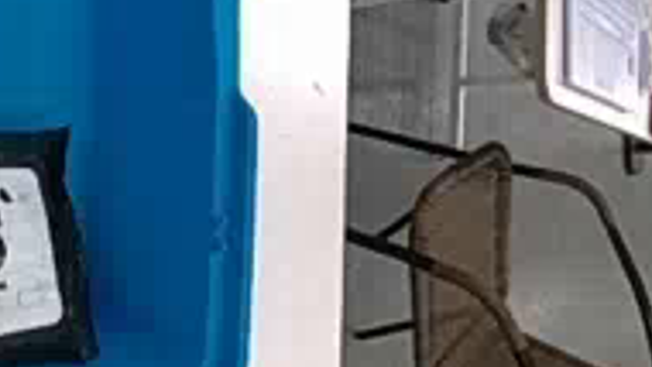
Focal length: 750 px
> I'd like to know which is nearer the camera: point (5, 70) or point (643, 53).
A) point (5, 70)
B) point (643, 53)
A
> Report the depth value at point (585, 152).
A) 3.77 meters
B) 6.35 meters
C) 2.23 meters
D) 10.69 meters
A
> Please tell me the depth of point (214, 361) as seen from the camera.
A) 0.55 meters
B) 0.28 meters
B
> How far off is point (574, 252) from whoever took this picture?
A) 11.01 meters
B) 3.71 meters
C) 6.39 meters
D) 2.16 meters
B
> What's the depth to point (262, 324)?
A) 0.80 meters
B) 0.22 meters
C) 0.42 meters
C
